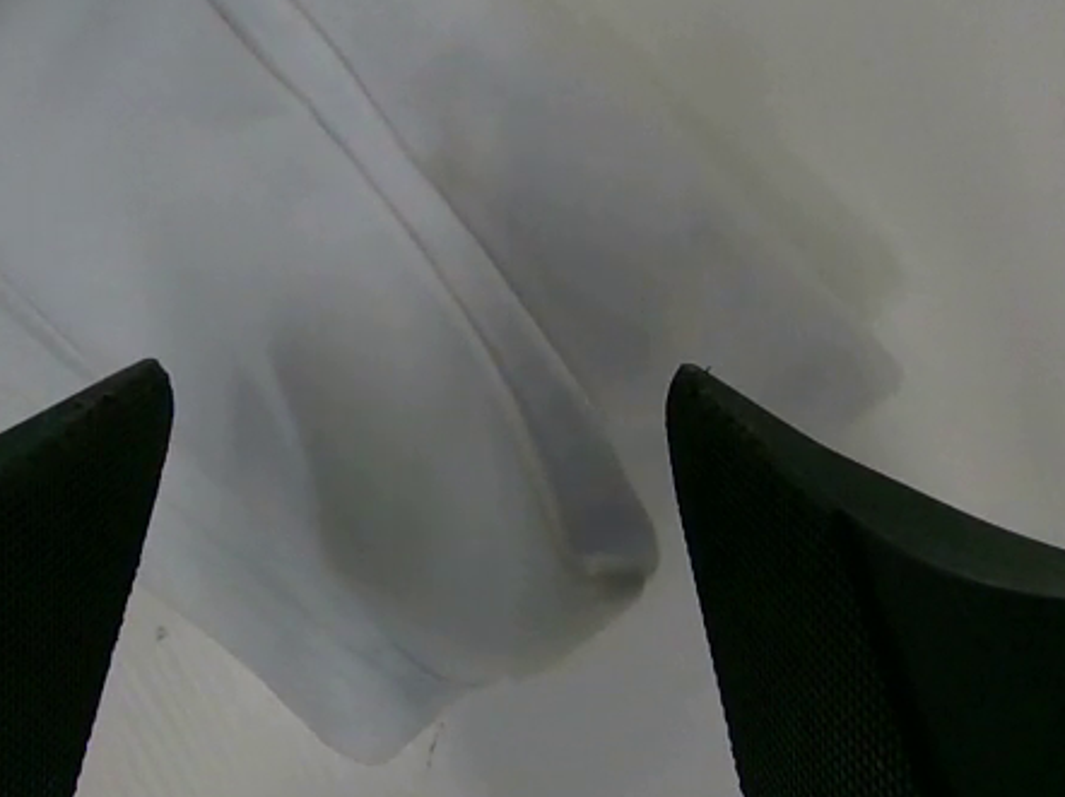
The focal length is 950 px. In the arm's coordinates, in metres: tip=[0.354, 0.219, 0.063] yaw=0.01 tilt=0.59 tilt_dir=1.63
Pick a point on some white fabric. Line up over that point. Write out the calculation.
White fabric: at (85, 51)
Spot straight below the gripper: (431, 306)
Offset right in the picture ≈ -0.068 m
Offset up in the picture ≈ 0.049 m
Picture right, in the arm's axes = (cos(yaw), sin(yaw)) = (cos(0.01), sin(0.01)) = (1.000, 0.010)
Picture up, in the arm's axes = (-sin(yaw), cos(yaw)) = (-0.010, 1.000)
Move = offset right · picture right + offset up · picture up = -0.068 · (1.000, 0.010) + 0.049 · (-0.010, 1.000) = (-0.068, 0.048) m
New position = tip + move = (0.354, 0.219) + (-0.068, 0.048) = (0.286, 0.267) m
Distance to move = √((-0.068)² + 0.048²) = 0.083 m
Lined up to begin with (within 0.02 m)? 0.083 ≥ 0.02, so no
